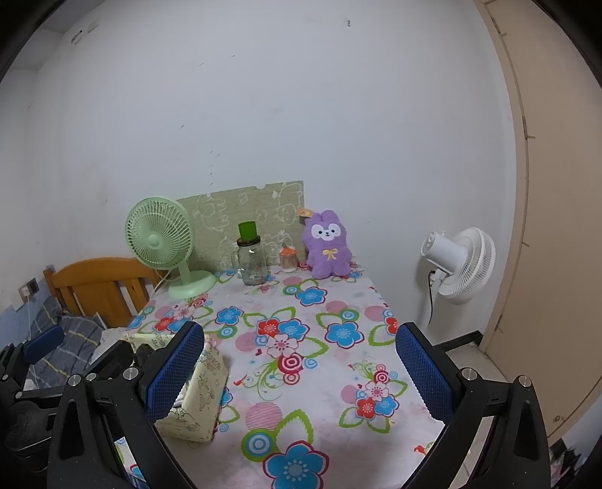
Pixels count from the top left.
Suppose an object were set at the exact midpoint of the purple plush rabbit and the white floor fan. Would it show up left of the purple plush rabbit in the image?
Answer: no
To put a marker next to the purple plush rabbit on the side farthest from the white floor fan, should it go on the left or right of the purple plush rabbit in the photo?
Answer: left
